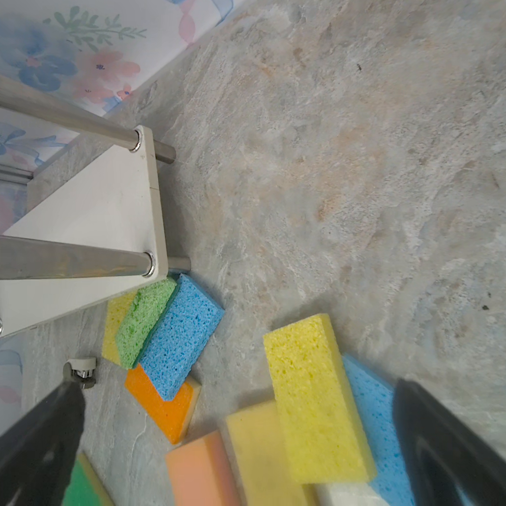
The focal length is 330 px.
Operator: Tell me how to nudge the arm so it's aiming right at the yellow sponge at 323,433. In inches, please.
Robot: Right 3.0 inches, down 7.8 inches.
Operator: Which way to the orange sponge at 199,467 from the tool tip, left or right?
Robot: Left.
Operator: So is the blue sponge at 192,316 left of the fingers, or right of them?
Robot: Left.
Operator: Measure how far the orange sponge at 199,467 sits above or below the gripper's centerline in the wrist view. In inches, please.
Robot: Down 12.1 inches.
Operator: Going 9 inches along the direction the fingers point: short of the yellow sponge at 323,433 still?
Robot: No.
Operator: What's the forward offset of the orange sponge at 199,467 from the fingertips along the tool axis, in inches?
Robot: About 5.6 inches.
